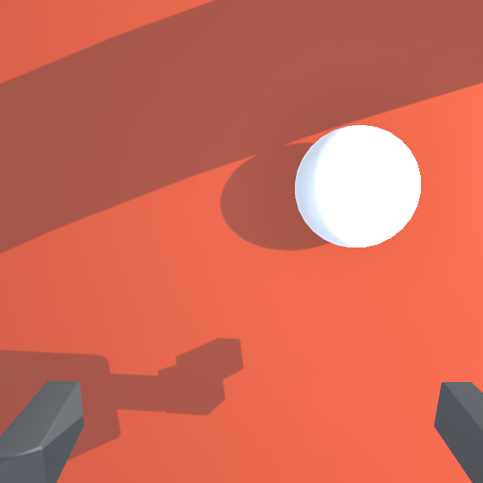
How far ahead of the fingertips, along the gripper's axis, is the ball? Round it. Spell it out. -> four centimetres
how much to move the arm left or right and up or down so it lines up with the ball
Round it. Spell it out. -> right four centimetres; up six centimetres
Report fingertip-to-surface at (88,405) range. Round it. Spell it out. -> sixteen centimetres
